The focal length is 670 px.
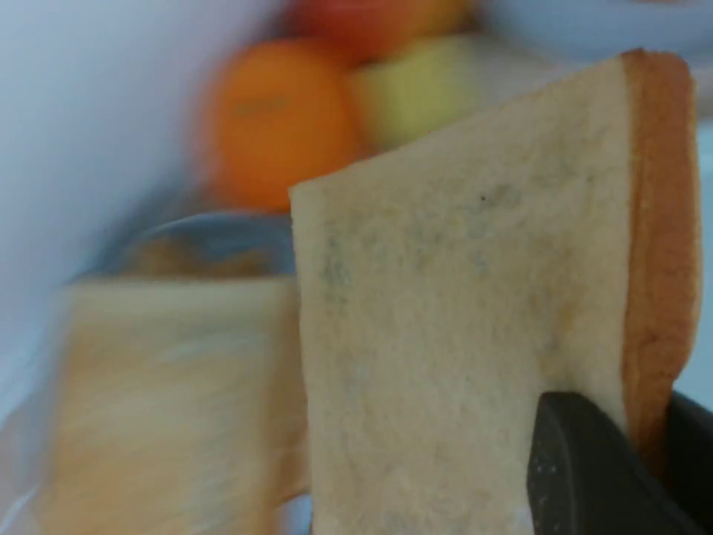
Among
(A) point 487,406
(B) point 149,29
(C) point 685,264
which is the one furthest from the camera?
(B) point 149,29

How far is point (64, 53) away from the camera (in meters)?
0.28

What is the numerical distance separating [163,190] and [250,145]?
0.09 meters

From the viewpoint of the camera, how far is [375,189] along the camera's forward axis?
0.494ft

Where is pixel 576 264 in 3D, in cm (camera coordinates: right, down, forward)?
(3.4, -0.1, 10.5)

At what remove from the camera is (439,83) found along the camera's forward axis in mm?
314

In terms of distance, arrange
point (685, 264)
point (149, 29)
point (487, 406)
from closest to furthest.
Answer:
point (685, 264)
point (487, 406)
point (149, 29)

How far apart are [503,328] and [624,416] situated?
0.03 m

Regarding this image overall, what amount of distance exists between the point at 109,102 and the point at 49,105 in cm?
3.1

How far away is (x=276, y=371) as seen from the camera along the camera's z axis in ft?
0.92

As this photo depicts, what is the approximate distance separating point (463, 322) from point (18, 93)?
0.742 feet

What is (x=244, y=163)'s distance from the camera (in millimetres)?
296

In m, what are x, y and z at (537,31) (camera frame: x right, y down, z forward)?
(0.083, -0.108, 0.312)

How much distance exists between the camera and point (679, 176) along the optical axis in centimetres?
9.3

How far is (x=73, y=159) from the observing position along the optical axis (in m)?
0.32

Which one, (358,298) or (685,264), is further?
(358,298)

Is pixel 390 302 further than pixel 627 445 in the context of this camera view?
Yes

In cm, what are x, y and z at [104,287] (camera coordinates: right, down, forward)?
(-10.7, 0.8, 28.5)

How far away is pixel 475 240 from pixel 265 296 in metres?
0.16

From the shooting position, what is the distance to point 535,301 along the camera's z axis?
0.12m

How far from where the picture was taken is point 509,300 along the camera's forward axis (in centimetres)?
12.1

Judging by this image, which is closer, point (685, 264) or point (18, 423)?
point (685, 264)

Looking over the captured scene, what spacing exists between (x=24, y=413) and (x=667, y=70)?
0.37m
